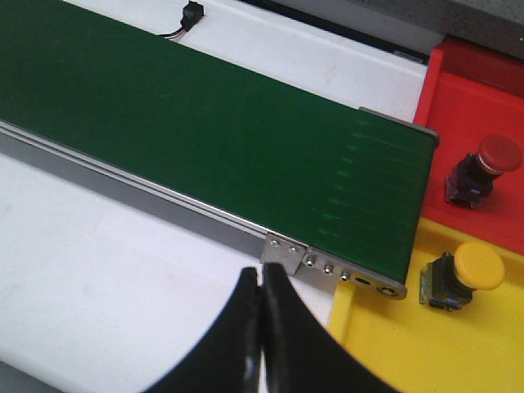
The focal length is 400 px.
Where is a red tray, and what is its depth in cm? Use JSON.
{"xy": [467, 91], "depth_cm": 50.0}
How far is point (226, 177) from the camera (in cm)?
33.5
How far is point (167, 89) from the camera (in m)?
0.374
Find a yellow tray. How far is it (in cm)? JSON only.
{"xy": [385, 353], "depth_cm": 34.4}
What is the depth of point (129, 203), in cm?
39.1
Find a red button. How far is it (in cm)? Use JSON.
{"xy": [487, 164], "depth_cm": 36.0}
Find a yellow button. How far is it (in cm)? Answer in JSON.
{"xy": [467, 274], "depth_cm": 30.6}
